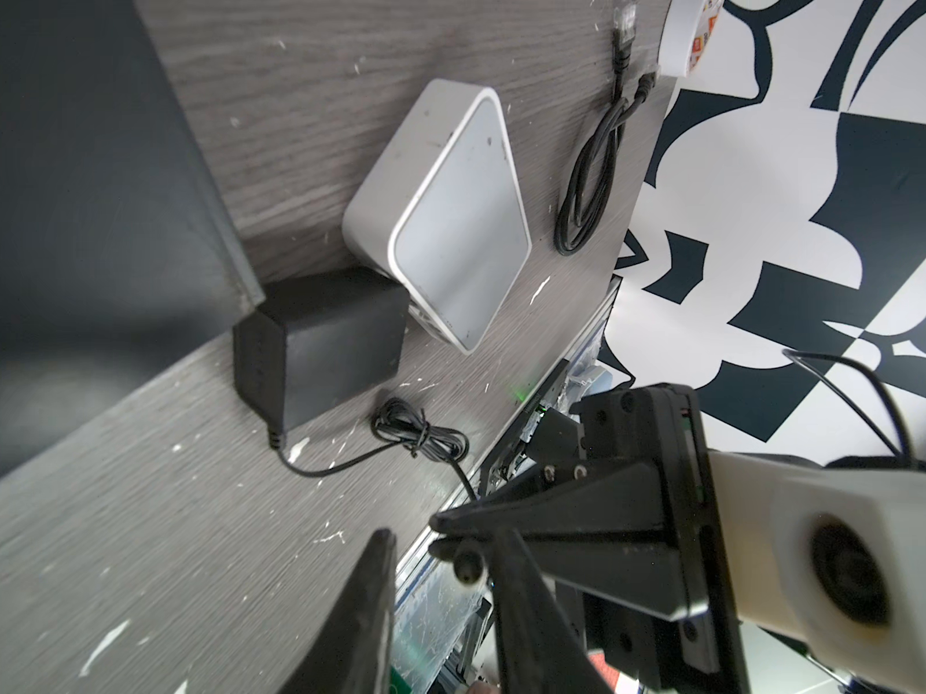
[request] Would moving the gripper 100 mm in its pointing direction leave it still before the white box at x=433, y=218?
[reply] no
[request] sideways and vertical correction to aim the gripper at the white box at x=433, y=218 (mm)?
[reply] left 1, up 61
